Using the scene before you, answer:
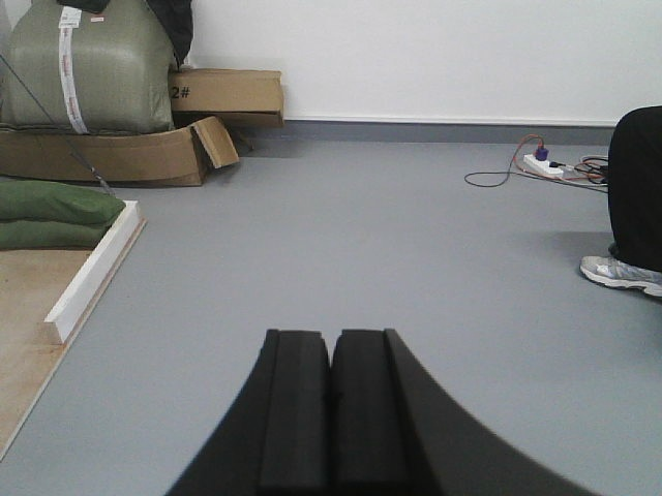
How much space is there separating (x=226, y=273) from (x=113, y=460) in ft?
2.263

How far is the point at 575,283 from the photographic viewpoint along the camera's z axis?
168.0 cm

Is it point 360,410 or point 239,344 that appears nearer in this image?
point 360,410

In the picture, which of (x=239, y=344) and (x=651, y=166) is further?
(x=651, y=166)

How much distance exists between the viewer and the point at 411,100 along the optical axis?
8.515ft

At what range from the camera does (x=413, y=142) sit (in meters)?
2.707

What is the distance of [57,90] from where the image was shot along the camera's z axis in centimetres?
195.9

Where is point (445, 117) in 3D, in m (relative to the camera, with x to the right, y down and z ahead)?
(0.590, -0.581, 2.641)

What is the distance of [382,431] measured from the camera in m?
0.103

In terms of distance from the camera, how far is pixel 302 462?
0.298ft

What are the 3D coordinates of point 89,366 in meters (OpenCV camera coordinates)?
(-0.621, 0.353, 1.331)

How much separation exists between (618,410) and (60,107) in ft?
6.817

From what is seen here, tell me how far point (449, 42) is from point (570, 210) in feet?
3.162

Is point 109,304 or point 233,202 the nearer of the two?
point 109,304

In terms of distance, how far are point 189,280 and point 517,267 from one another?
1095 millimetres

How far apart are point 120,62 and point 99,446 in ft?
4.721

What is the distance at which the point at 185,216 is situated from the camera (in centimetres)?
200.2

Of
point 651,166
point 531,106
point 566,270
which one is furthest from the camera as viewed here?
point 531,106

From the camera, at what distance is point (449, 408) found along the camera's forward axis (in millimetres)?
103

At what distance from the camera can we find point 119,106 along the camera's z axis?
6.514ft

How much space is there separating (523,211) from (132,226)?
1.514 metres

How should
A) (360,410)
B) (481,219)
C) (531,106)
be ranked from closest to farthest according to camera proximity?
(360,410), (481,219), (531,106)

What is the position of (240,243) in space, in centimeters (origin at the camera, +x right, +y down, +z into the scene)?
(-32.4, 4.8, 184.3)
